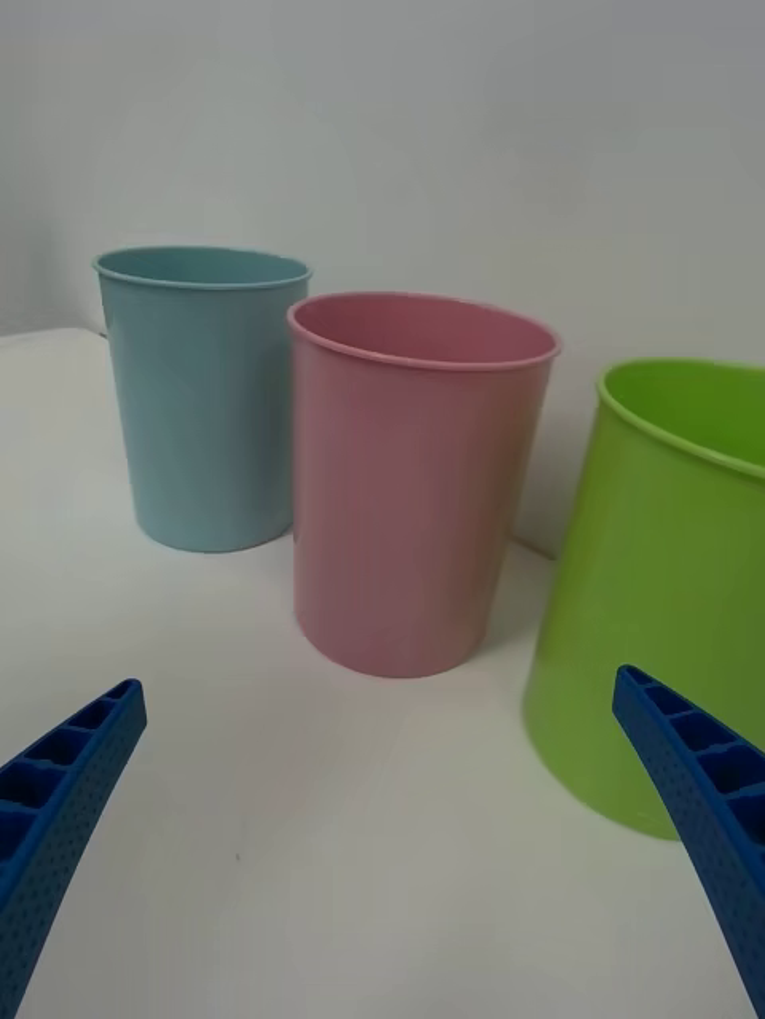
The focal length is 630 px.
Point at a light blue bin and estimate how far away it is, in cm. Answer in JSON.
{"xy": [200, 362], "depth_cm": 44.5}
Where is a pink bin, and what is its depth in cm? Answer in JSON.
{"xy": [413, 448], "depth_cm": 33.4}
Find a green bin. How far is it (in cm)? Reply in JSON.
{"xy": [665, 543], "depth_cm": 26.8}
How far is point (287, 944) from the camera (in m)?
0.278
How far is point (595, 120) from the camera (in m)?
0.431
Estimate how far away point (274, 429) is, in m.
0.499
